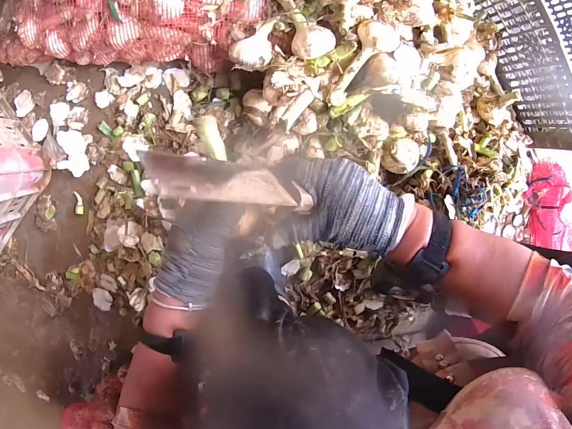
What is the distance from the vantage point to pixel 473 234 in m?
0.273

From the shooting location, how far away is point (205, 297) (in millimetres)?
307

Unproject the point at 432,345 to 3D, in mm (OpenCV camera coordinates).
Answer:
(178, 152, 346)

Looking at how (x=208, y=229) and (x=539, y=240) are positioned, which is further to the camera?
(x=539, y=240)

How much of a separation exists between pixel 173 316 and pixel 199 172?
5.85 inches

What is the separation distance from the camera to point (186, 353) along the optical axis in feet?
0.956

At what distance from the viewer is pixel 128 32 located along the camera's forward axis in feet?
1.140

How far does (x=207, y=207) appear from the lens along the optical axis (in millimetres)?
324

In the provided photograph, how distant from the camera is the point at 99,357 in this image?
1.817 feet

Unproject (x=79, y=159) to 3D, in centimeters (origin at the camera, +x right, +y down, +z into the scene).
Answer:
(-34.5, -10.1, 47.6)

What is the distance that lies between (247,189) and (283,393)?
152mm

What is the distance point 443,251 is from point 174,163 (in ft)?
0.775

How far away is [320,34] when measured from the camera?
14.47 inches

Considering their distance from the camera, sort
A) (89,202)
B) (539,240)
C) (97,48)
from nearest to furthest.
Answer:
1. (97,48)
2. (89,202)
3. (539,240)

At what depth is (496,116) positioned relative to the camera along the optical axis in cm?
52.5

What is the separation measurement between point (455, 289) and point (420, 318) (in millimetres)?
445

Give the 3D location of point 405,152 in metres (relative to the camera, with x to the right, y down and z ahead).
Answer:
(0.191, -0.102, 0.503)

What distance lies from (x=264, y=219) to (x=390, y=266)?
0.139 meters

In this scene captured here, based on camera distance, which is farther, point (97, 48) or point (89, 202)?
point (89, 202)

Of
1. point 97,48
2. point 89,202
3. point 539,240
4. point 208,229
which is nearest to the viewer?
point 208,229

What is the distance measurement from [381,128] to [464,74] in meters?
0.155

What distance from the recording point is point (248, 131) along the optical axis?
52.1 cm
